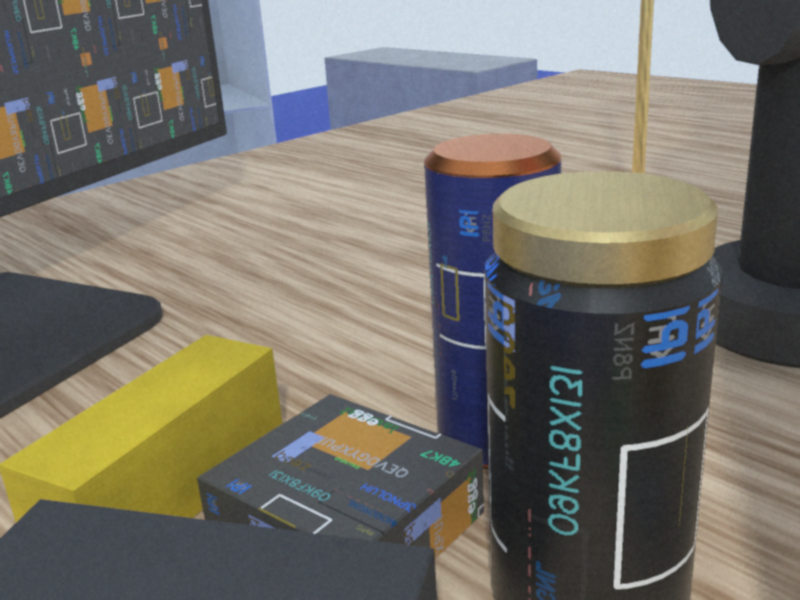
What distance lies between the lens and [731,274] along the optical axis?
45.2cm

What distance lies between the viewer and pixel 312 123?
453.0 centimetres

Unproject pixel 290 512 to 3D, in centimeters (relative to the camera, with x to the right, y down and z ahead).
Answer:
(-3.8, 7.4, 29.5)

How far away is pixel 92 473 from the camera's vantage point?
0.294 m

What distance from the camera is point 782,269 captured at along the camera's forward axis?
1.410 ft

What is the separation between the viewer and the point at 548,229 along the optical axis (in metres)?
0.217

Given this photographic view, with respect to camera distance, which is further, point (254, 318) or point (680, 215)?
point (254, 318)

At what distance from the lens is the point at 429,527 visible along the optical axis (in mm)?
305

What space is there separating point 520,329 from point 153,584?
12.4 cm

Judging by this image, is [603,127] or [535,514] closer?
[535,514]

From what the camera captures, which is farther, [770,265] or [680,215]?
[770,265]

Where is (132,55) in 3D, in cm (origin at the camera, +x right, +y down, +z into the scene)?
(-18.2, -16.6, 57.9)

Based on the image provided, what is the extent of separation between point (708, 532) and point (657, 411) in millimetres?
117

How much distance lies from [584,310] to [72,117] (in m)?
0.430

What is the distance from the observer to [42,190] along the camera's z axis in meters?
0.528

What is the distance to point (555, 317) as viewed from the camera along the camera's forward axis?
22.0 cm

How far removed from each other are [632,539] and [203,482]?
15.8 centimetres
